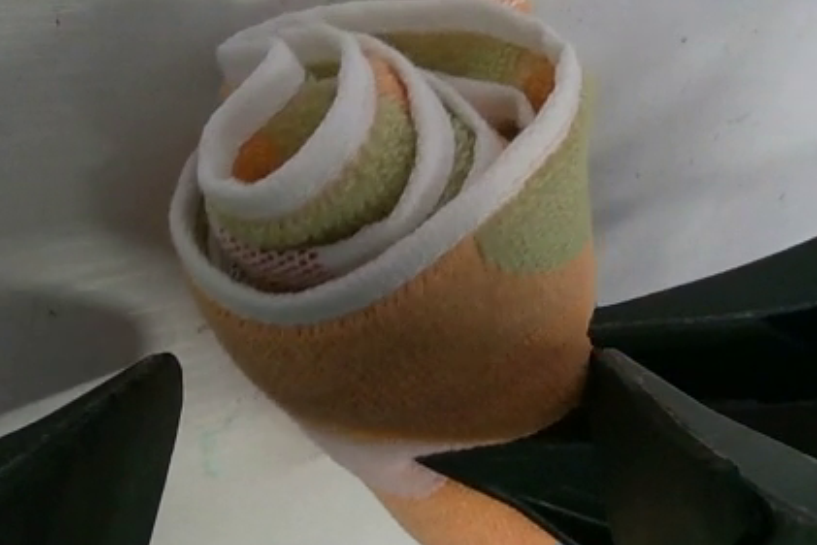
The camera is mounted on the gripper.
the towel width across - 62 millimeters
